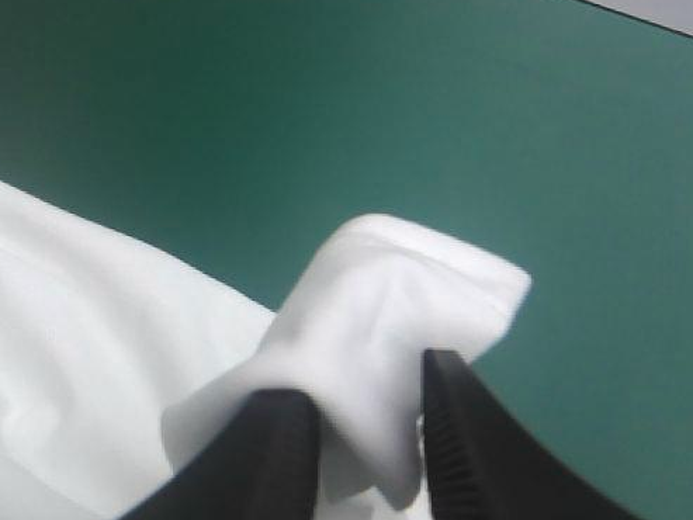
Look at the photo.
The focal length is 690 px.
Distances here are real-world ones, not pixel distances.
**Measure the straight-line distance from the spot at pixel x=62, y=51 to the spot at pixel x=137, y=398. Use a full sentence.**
The vector from the spot at pixel x=62, y=51 to the spot at pixel x=137, y=398 has a length of 161 millimetres.

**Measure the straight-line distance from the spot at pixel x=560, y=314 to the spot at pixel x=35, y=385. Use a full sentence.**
The vector from the spot at pixel x=560, y=314 to the spot at pixel x=35, y=385 has a length of 180 millimetres.

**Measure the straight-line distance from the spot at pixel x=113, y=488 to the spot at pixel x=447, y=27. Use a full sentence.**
The vector from the spot at pixel x=113, y=488 to the spot at pixel x=447, y=27 has a length of 237 millimetres.

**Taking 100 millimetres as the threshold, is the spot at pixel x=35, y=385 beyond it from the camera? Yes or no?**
Yes

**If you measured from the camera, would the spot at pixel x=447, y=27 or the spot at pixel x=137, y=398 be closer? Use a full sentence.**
Between the spot at pixel x=447, y=27 and the spot at pixel x=137, y=398, the lens is nearest to the spot at pixel x=137, y=398.

